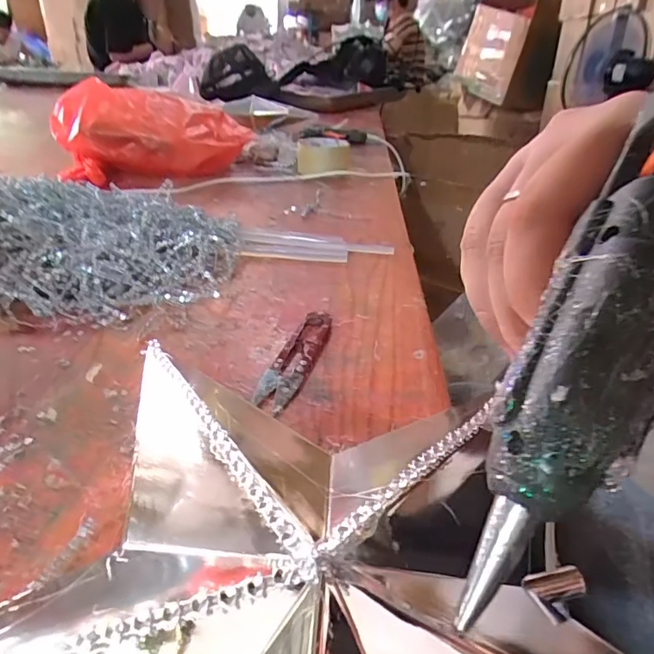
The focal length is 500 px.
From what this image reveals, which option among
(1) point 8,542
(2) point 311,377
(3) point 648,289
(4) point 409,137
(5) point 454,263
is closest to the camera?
(3) point 648,289

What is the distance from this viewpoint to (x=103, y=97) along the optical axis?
0.734 m

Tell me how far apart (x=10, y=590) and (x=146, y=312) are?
8.83 inches

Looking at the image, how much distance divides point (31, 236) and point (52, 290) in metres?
0.070

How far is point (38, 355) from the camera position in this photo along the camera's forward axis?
1.137 feet

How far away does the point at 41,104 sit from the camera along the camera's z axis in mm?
1363

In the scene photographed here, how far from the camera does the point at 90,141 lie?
67.8cm

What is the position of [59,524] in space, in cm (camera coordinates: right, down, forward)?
(-12.3, 9.1, 23.1)

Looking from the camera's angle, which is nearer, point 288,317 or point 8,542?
point 8,542

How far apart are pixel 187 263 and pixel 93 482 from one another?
23.7cm

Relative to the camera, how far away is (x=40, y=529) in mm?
229

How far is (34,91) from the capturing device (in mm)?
1387

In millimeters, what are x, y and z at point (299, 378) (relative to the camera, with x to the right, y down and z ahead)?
(-18, 33, 328)

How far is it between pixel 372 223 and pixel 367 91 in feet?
2.491

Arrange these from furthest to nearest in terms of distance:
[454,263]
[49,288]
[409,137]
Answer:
[409,137], [454,263], [49,288]

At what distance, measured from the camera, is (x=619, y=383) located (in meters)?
0.095

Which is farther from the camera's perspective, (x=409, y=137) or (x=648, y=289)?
(x=409, y=137)

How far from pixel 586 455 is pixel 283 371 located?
0.832ft

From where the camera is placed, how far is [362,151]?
875mm

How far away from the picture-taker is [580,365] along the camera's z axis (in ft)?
0.319

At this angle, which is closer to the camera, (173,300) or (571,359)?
(571,359)

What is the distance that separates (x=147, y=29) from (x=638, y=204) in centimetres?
281.7

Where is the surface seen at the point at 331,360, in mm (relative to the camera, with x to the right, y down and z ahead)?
(3, 23, 351)
